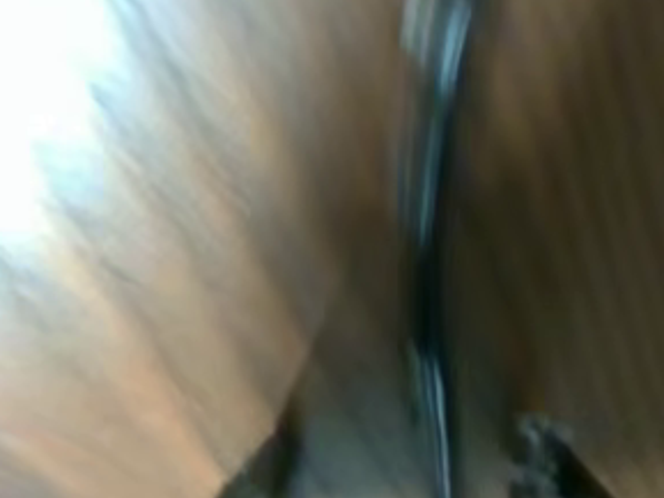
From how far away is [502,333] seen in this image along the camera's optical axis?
3.62 inches

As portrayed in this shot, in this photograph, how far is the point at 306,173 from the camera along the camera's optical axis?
0.261ft

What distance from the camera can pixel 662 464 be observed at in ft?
0.347

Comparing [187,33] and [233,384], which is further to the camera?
[233,384]

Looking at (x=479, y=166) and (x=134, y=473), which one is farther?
(x=134, y=473)

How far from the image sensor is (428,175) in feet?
0.263

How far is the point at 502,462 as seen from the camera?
0.104 metres

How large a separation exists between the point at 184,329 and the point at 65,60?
0.033 metres

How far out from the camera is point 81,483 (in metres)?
0.102

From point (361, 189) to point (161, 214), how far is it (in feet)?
0.071

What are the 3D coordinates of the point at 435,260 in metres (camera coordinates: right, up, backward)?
(0.012, -0.001, -0.086)

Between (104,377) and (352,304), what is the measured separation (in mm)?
32

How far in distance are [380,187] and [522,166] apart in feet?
0.051

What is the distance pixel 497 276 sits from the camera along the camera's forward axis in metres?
0.087

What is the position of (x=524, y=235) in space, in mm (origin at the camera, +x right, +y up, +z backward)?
(22, 2, -84)

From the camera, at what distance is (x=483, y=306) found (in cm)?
9.0

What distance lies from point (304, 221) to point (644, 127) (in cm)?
3.8

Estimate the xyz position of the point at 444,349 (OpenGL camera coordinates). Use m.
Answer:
(0.014, -0.013, -0.093)

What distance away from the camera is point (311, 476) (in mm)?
103

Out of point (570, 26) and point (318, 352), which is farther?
point (318, 352)

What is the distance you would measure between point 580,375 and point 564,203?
2.7cm
